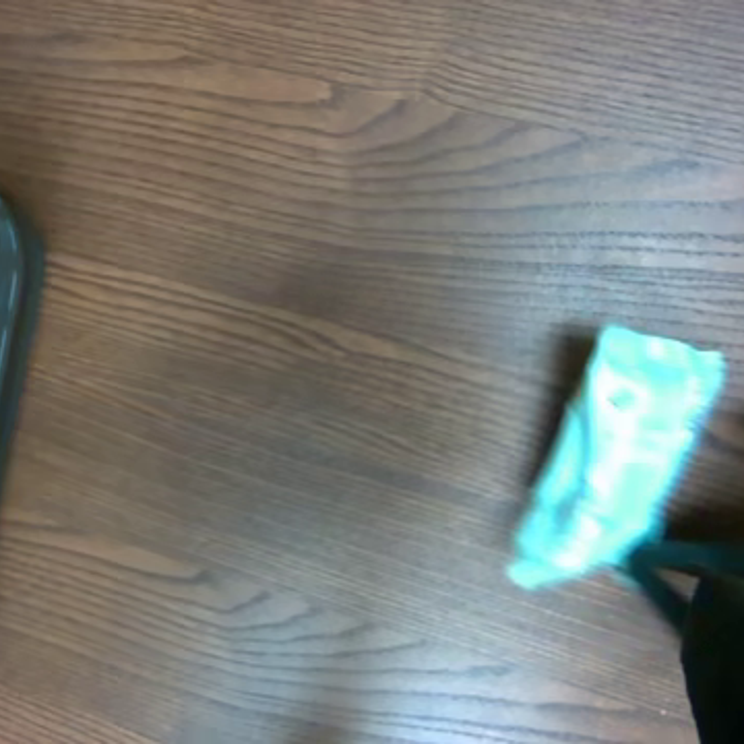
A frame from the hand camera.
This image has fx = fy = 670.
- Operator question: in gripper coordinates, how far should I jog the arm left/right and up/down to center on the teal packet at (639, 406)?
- Right by 15.1 cm and down by 8.0 cm.
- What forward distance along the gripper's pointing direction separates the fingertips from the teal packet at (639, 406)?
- 20.7 cm.
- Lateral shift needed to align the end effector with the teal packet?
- Right by 15.1 cm.
